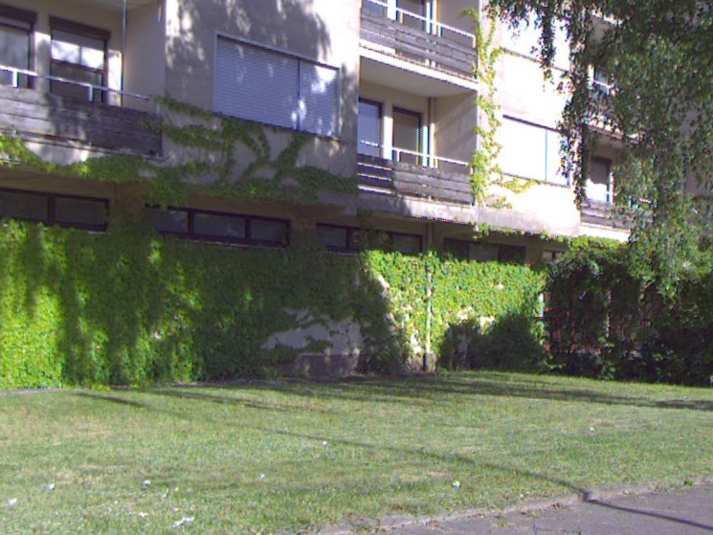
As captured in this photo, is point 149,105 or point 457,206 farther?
point 457,206

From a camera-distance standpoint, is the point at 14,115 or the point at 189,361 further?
the point at 189,361

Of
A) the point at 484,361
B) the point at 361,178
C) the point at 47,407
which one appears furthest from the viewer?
the point at 484,361

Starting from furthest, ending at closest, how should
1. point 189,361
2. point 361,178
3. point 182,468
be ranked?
point 361,178, point 189,361, point 182,468

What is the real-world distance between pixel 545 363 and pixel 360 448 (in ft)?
41.6

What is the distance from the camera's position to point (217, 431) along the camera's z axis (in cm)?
958

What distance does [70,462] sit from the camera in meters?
7.48

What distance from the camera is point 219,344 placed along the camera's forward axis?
17.7m

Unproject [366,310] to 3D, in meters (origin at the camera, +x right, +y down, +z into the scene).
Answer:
(0.21, 0.92, 20.71)

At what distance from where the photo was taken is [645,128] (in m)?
11.0

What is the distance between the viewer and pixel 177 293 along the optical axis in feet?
55.9

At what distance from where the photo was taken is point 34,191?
15.4 m

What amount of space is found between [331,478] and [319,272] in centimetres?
1257

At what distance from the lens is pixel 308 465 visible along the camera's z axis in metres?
7.72

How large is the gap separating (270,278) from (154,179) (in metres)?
4.06

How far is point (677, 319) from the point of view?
18854mm

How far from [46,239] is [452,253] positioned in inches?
430

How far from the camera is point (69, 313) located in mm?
15495

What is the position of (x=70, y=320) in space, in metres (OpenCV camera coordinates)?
(-4.77, 0.85, 15.55)

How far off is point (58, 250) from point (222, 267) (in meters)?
3.40

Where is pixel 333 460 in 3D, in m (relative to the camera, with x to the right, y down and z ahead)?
(-0.20, 1.57, 7.89)

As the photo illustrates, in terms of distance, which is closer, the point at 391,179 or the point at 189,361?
the point at 189,361

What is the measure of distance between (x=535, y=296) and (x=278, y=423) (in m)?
16.3
